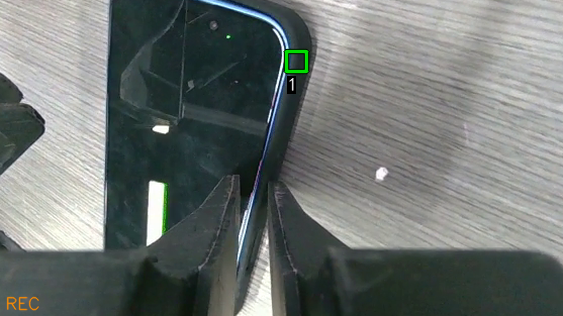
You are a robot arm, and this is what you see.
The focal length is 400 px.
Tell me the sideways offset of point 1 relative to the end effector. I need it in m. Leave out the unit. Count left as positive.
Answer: -0.014
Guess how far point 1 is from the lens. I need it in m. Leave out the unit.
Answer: 0.124
